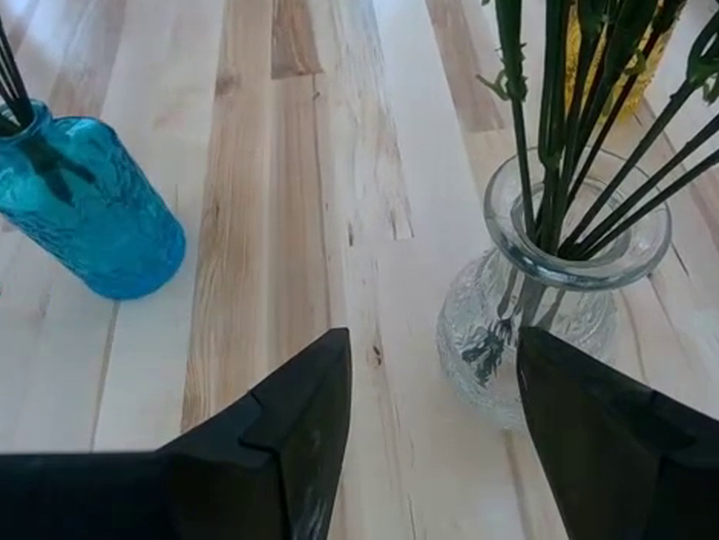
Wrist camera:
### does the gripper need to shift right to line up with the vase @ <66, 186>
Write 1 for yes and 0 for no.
0

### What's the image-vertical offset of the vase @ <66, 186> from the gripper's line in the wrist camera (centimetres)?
Jog 1.2 cm up.

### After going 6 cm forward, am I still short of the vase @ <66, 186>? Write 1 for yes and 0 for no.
1

